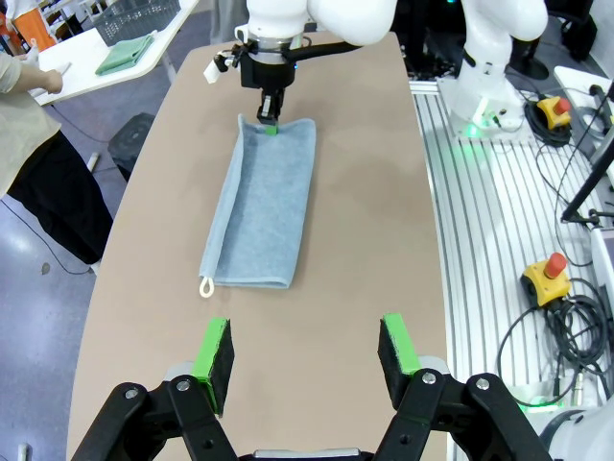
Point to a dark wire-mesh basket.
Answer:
(144, 14)

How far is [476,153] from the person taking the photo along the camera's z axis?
2.490 feet

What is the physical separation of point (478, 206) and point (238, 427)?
2.075 feet

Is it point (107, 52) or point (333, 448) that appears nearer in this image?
point (333, 448)

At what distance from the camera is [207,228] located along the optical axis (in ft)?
1.918

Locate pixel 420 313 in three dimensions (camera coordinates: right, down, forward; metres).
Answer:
(0.165, 0.107, 0.471)

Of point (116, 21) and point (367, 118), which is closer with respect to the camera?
point (367, 118)

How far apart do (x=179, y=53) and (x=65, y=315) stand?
7.306ft

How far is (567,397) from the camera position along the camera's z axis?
17.26 inches

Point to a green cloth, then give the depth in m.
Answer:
(126, 54), 0.925 m

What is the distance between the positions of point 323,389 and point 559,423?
0.356 m

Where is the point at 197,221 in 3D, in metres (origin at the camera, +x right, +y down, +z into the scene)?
(-0.190, -0.030, 0.592)

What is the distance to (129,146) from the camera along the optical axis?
1389 mm

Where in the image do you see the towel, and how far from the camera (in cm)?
(264,203), 59.0 cm

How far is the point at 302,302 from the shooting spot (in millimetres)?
502

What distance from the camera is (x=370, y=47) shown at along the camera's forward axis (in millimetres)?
789

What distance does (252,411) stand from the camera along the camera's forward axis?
43.4 centimetres

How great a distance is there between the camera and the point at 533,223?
2.154 ft

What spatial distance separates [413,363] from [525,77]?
269.1 cm

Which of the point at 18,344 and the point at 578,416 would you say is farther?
the point at 18,344
